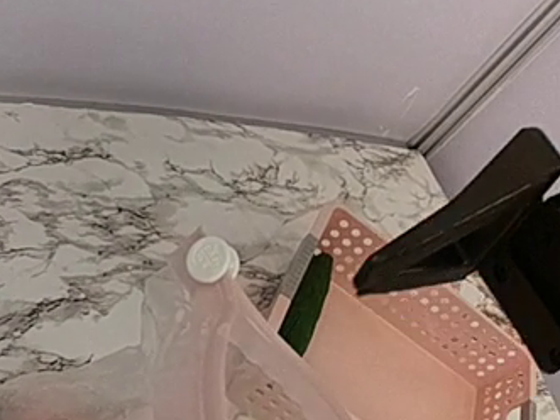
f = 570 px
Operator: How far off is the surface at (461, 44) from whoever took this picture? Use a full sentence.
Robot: The range from the camera to the surface at (461, 44) is 76.6 centimeters.
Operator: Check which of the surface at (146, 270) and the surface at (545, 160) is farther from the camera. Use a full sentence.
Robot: Between the surface at (146, 270) and the surface at (545, 160), the more distant from the lens is the surface at (146, 270).
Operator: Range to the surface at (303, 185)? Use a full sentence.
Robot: From the lens, the surface at (303, 185) is about 68.3 centimeters away.
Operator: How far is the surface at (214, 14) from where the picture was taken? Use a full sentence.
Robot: From where the picture was taken, the surface at (214, 14) is about 58.0 centimeters away.
